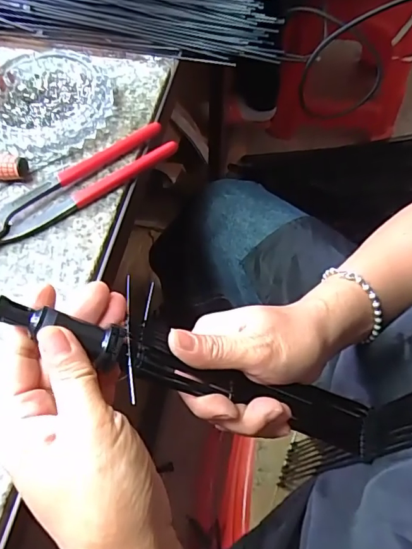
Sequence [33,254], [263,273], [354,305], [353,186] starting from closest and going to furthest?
[354,305], [33,254], [263,273], [353,186]

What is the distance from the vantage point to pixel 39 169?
393mm

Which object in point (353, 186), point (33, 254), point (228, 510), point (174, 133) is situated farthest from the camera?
point (353, 186)

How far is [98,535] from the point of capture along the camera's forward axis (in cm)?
17.7

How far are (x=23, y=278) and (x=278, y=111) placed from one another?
3.689ft

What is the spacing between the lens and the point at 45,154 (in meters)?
0.392

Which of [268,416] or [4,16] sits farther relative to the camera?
[4,16]

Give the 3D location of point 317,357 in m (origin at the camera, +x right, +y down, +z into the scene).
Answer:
(0.066, 0.048, 0.279)

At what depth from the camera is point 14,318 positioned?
8.46 inches

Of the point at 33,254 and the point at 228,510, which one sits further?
the point at 228,510

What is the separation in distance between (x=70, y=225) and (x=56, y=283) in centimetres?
5.3

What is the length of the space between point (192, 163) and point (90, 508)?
1.125m

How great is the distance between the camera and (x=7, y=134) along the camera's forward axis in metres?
0.373

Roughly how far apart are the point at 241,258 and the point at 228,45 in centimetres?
23.9

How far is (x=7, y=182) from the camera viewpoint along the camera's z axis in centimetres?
38.3

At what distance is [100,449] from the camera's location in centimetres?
18.3

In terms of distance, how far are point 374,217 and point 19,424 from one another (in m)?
1.196

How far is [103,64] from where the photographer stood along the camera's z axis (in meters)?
0.456

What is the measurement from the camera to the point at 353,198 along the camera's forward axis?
1269 millimetres

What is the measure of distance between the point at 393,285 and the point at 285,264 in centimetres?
17.4

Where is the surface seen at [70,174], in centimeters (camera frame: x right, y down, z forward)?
(-12.1, -9.0, 37.5)

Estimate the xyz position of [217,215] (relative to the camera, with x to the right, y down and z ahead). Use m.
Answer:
(0.013, -0.074, 0.533)

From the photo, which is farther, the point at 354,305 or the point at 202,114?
the point at 202,114
